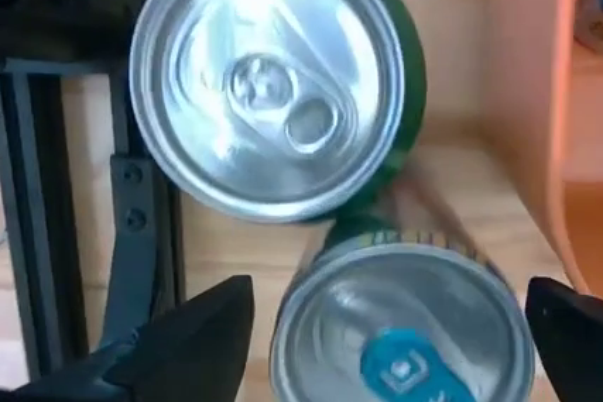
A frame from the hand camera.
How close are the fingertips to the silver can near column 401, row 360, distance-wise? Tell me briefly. The silver can near column 401, row 360 is located 0.8 inches from the end effector's fingertips.
